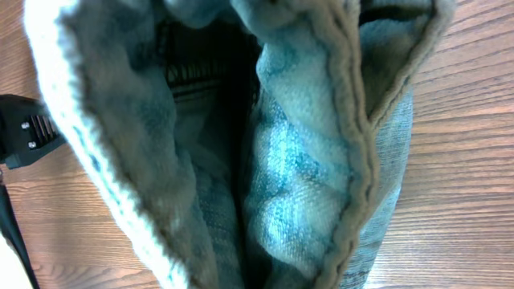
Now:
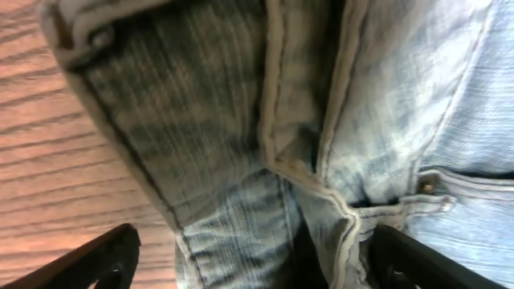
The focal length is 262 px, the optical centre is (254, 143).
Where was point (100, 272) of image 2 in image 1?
on the gripper
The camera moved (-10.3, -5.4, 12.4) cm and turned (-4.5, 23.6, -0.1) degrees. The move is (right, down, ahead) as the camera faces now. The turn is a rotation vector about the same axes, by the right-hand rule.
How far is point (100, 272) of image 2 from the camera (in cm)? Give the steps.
Match in image 1: it moves with the camera, so can't triangulate
Depth by eye ~ 7.4 cm
